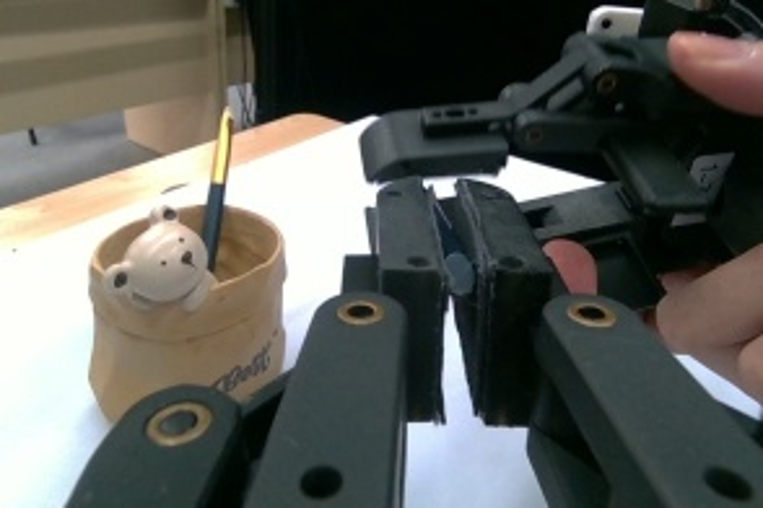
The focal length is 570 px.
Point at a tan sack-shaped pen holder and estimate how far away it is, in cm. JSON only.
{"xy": [198, 335], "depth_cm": 21.0}
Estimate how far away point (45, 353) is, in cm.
27.8
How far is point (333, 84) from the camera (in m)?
1.483
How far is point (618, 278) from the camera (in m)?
0.179
